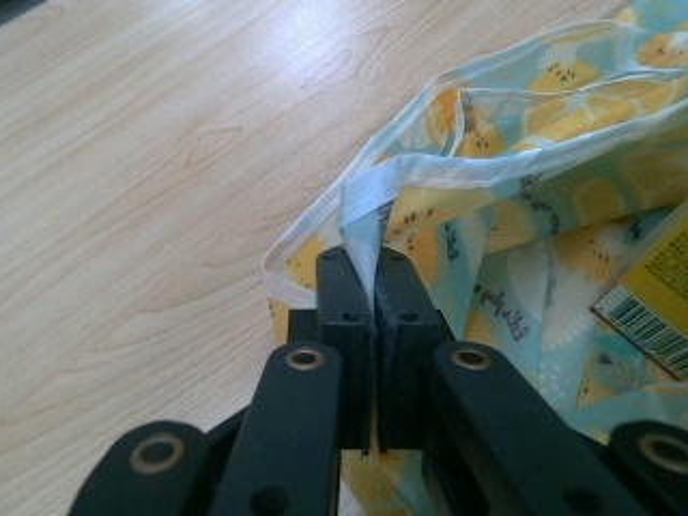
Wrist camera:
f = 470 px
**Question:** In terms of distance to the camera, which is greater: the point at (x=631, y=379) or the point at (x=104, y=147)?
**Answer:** the point at (x=104, y=147)

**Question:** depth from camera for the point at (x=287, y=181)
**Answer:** about 205 millimeters

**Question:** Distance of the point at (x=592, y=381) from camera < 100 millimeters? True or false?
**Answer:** false

